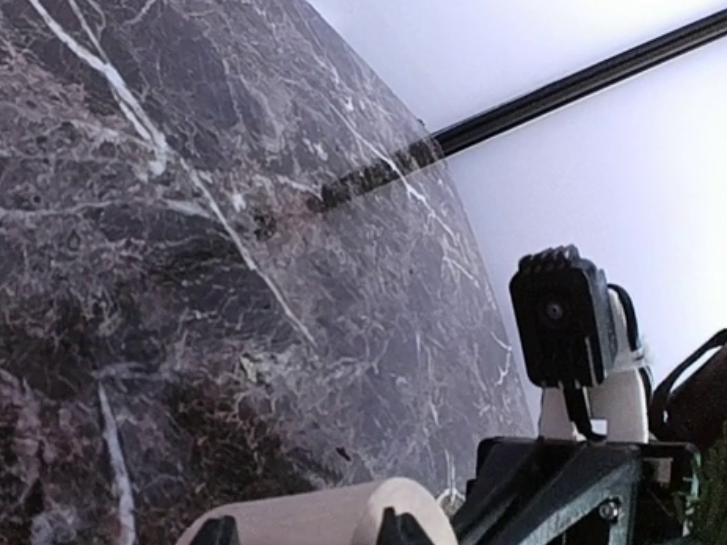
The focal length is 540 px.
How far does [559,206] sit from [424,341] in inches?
19.57

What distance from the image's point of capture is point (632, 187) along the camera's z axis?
2.320ft

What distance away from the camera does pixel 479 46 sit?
0.594m

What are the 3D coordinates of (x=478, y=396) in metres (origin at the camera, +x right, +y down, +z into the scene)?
(0.093, 0.099, 0.420)

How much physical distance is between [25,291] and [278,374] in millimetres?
95

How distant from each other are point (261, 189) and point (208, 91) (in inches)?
1.78

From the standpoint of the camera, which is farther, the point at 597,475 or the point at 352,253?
the point at 352,253

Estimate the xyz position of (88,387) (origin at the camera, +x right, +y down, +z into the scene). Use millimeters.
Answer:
(-60, 26, 106)

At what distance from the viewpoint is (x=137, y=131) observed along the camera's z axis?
0.497 ft

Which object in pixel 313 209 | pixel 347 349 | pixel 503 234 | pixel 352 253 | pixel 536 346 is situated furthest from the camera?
pixel 503 234

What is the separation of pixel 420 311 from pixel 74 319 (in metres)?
0.265

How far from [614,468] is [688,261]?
0.624 m

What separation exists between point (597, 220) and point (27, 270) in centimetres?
75.0

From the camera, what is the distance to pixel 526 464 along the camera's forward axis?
0.613 feet

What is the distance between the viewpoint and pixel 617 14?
0.597m

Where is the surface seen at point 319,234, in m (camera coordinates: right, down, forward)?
(-0.020, -0.017, 0.249)

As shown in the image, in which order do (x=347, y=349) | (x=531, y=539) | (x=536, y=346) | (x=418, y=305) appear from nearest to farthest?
1. (x=531, y=539)
2. (x=536, y=346)
3. (x=347, y=349)
4. (x=418, y=305)

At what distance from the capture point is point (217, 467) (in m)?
0.135

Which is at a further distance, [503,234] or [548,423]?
[503,234]

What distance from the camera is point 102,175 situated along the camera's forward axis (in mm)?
131

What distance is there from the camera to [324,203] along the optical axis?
268 millimetres

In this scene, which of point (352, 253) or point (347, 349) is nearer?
point (347, 349)

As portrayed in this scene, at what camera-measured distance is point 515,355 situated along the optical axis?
72.1 cm
